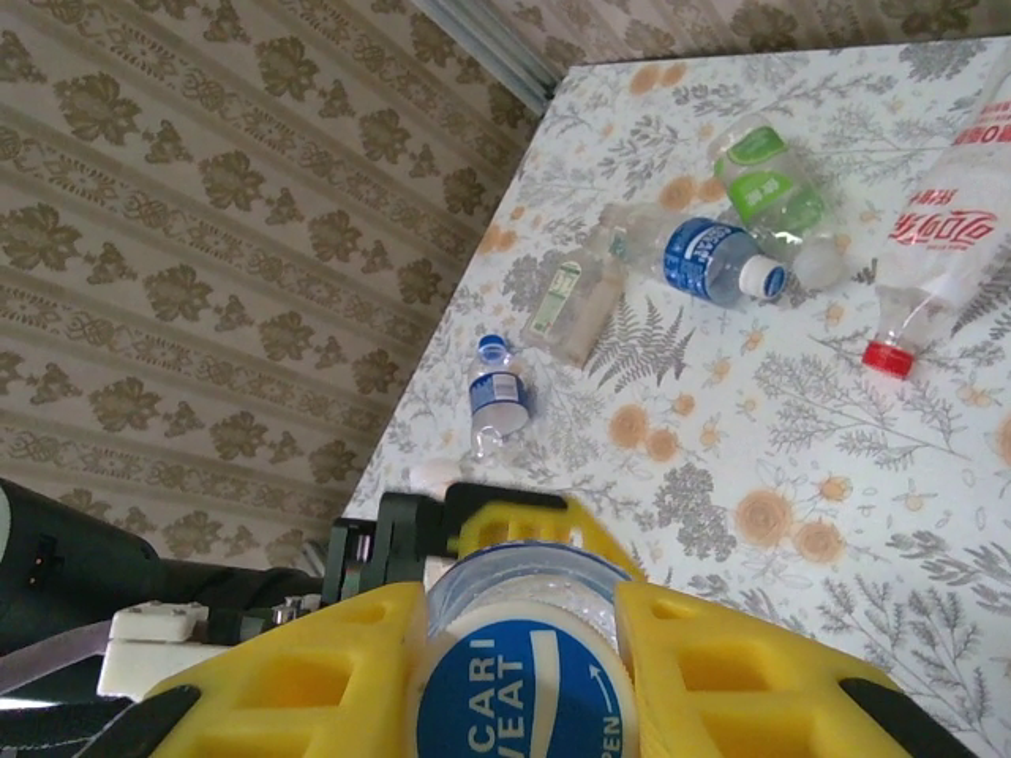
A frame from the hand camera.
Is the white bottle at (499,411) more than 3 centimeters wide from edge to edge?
yes
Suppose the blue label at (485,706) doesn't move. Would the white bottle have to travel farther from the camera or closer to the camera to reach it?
closer
